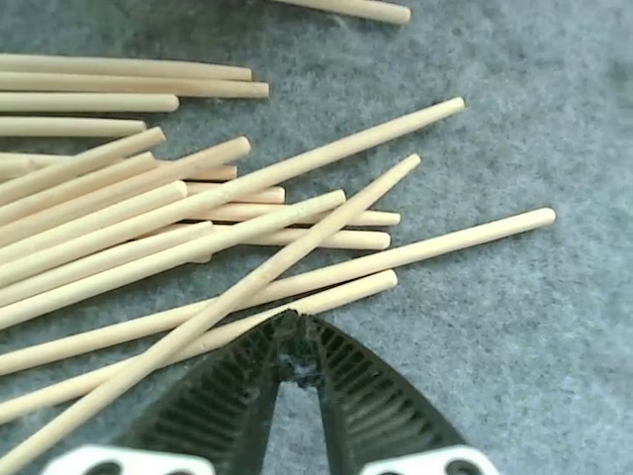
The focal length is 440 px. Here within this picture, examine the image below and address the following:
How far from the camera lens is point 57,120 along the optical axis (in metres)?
0.137

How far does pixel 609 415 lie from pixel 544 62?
0.122 meters

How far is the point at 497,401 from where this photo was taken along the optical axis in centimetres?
14.1

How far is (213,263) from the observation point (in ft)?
0.456

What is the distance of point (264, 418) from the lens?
9.4cm

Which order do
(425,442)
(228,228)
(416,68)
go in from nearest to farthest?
(425,442) → (228,228) → (416,68)

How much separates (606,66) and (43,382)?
0.215 metres

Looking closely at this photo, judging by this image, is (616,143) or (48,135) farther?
(616,143)

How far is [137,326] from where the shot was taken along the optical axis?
0.129 metres

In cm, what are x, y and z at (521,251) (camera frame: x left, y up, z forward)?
(-6.4, -0.5, 14.9)

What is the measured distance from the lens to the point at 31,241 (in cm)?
12.6

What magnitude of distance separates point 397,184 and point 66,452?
127 mm

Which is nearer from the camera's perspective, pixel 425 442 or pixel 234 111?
pixel 425 442

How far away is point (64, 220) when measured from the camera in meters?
0.128

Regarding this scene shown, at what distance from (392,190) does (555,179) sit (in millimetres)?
58

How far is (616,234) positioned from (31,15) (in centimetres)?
20.9

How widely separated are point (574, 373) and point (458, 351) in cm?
3.9

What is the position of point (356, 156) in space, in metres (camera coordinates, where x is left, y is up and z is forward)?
(-0.009, 0.027, 0.148)

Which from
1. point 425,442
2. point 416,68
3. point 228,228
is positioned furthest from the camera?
point 416,68

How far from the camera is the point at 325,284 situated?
0.138 metres

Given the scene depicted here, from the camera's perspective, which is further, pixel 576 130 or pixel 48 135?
pixel 576 130

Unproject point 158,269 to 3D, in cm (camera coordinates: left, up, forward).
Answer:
(4.9, -0.9, 12.9)

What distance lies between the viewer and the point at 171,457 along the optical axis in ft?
0.237
